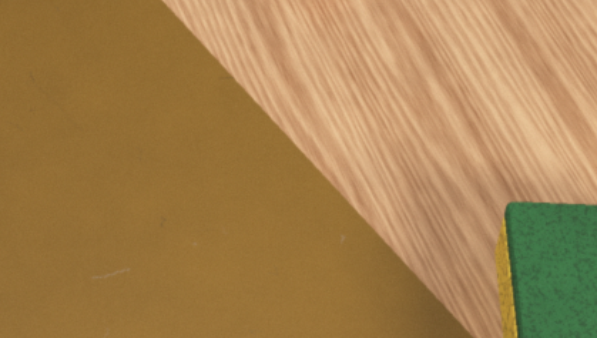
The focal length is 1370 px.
Guess how far pixel (x=478, y=270) is from the lens. (in millimeters) A rough figure will do. Return JSON. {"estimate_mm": 516}
Estimate how far from the lens pixel (x=577, y=27) is. (in millimeters) A rough figure will do. Return JSON. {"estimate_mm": 602}
Depth to pixel (x=549, y=223), please. (in millimeters) A rough figure will do. Return JSON. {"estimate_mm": 494}
Checking: how far is pixel (x=211, y=84) from my camera right now in millimeters? A rough figure will do. Return JSON. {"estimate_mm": 571}
What is the depth value of pixel (x=554, y=307) in millimeters? A rough figure will do. Return JSON. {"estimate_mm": 471}
